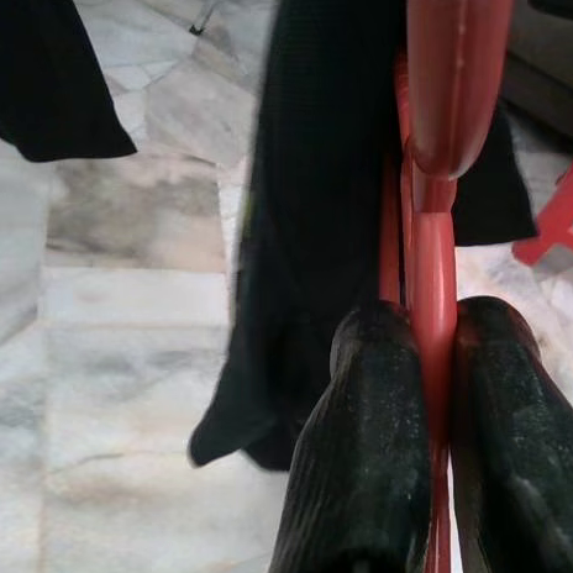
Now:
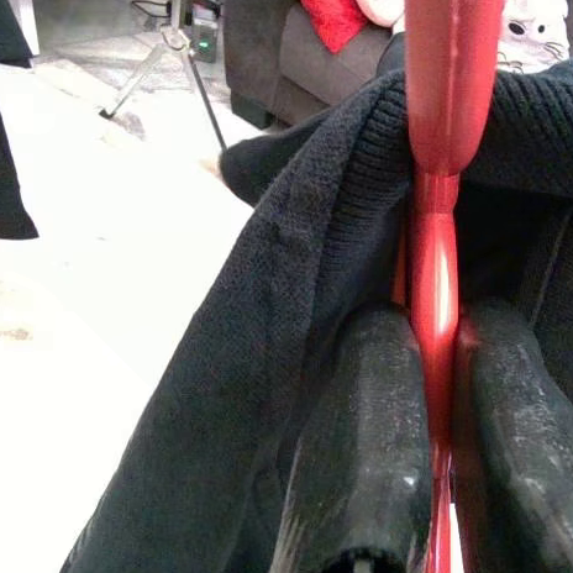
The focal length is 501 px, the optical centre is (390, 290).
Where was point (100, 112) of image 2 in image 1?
[190, 29]
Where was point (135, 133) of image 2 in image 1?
[224, 49]
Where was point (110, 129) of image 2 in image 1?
[199, 45]
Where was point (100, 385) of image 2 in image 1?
[198, 302]
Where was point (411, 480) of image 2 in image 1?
on the gripper
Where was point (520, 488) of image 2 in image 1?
on the gripper
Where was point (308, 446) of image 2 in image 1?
on the gripper
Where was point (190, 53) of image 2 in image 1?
out of view
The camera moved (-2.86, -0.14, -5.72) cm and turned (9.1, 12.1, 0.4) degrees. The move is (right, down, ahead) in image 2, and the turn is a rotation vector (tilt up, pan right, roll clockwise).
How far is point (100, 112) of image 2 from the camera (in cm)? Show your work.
In image 1: (190, 29)
Lens distortion: small
Without the rotation = (190, 29) rotated by (-9.1, -12.1, -0.4) degrees = (72, 102)
Parallax in x = 72 − 100 = -28 px
Pixels from centre = 72 − 390 = -318 px
Depth = (focal length × move right − pixels from centre × move ahead) / parallax = (501 × (-2.86) − (-318) × (-5.72)) / (-28) = (-1432.86 − 1818.96) / (-28) = -3251.82 / (-28) = 116.1 cm
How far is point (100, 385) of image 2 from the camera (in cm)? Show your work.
In image 1: (198, 302)
Lens distortion: small
Without the rotation = (198, 302) rotated by (-9.1, -12.1, -0.4) degrees = (59, 391)
Parallax in x = 59 − 100 = -41 px
Pixels from centre = 59 − 390 = -331 px
Depth = (focal length × move right − pixels from centre × move ahead) / parallax = (501 × (-2.86) − (-331) × (-5.72)) / (-41) = (-1432.86 − 1893.32) / (-41) = -3326.18 / (-41) = 81.1 cm
